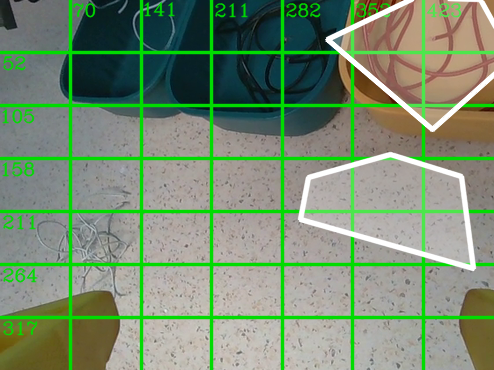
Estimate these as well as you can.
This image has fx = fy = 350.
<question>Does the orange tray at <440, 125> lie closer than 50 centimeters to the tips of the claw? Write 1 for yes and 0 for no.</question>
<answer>1</answer>
